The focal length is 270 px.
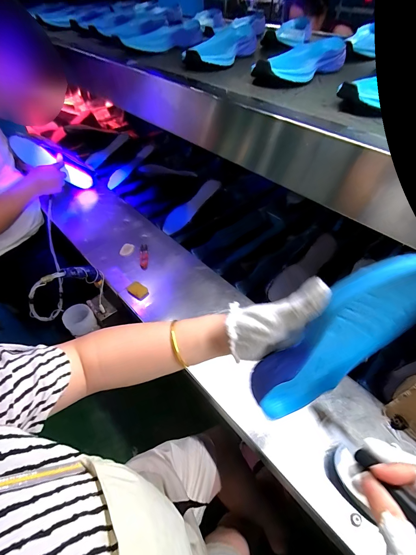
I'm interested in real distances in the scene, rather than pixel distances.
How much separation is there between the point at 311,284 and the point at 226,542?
0.66 m

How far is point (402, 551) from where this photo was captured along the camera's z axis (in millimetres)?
177

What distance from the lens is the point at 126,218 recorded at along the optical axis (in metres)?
0.92

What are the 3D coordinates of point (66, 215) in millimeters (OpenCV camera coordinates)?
(-518, -226, 995)

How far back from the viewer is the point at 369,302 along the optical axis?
257mm

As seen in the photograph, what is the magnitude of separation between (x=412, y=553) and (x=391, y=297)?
182 mm

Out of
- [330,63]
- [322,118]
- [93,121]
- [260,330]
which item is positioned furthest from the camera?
[93,121]

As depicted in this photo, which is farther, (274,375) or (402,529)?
(274,375)

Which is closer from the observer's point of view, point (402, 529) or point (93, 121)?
point (402, 529)

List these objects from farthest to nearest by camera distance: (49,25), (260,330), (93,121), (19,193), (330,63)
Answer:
(93,121) > (49,25) > (19,193) > (330,63) > (260,330)

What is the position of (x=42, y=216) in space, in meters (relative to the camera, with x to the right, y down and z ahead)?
(-0.582, -0.214, 0.958)

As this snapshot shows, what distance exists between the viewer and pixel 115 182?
44.24 inches

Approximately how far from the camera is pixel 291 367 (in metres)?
0.30

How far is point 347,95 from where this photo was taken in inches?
15.90

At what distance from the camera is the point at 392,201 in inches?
22.64

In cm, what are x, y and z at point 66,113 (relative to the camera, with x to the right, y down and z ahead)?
(-87.7, -101.4, 168.4)

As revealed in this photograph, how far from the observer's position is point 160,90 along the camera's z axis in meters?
0.56

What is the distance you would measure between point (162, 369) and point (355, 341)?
0.23m

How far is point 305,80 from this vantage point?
511 mm

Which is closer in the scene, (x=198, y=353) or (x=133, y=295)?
(x=198, y=353)

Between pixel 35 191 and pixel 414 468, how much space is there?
103.2cm

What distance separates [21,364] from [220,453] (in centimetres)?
60.3

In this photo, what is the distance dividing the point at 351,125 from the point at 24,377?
51.4 cm
